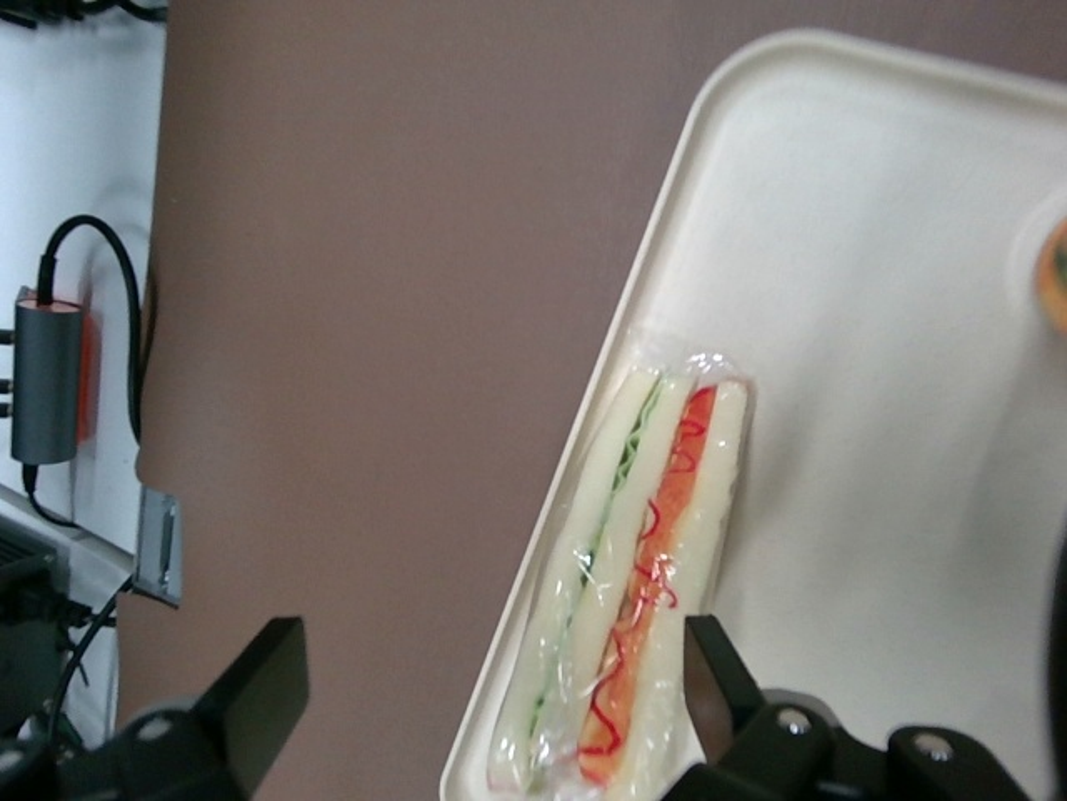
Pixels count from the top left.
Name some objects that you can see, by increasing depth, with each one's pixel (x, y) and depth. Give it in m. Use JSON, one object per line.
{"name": "white tray", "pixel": [859, 227], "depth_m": 0.217}
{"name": "wrapped sandwich", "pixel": [594, 686], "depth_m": 0.229}

